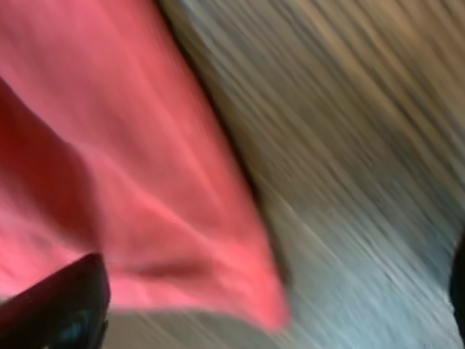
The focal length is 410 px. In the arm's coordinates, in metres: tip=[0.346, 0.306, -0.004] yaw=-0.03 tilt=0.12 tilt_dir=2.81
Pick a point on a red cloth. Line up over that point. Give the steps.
Red cloth: at (63, 160)
Where the gripper would land: (291, 256)
Gap right in the image ≈ -0.057 m
Gap up in the image ≈ 0.022 m
Image right, in the arm's axes = (cos(yaw), sin(yaw)) = (cos(-0.03), sin(-0.03)) = (1.000, -0.030)
Image up, in the arm's axes = (-sin(yaw), cos(yaw)) = (0.030, 1.000)
Move = gap right * image right + gap up * image up = -0.057 * (1.000, -0.030) + 0.022 * (0.030, 1.000) = (-0.056, 0.024) m
New position = tip + move = (0.346, 0.306) + (-0.056, 0.024) = (0.290, 0.330) m
Length of the move = sqrt((-0.056)^2 + 0.024^2) = 0.061 m
Already lined up (within 0.02 m)? 0.061 >= 0.02, so no
